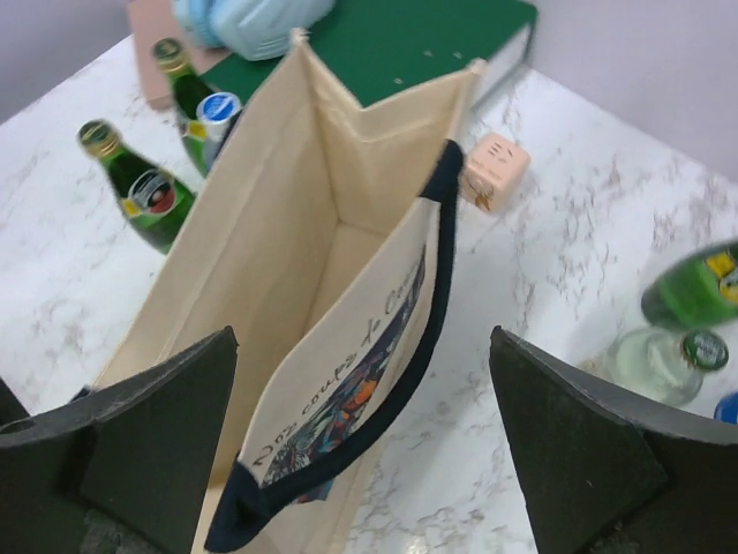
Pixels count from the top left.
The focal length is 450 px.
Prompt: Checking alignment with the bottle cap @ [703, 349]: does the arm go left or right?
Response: Pretty sure it's right.

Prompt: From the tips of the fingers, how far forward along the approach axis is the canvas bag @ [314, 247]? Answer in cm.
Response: 19.0cm.

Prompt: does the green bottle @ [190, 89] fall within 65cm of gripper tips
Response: yep

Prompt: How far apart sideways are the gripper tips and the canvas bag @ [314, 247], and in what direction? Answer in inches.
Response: 1.6in left, approximately.

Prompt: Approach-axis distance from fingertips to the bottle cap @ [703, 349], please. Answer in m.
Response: About 0.065m.

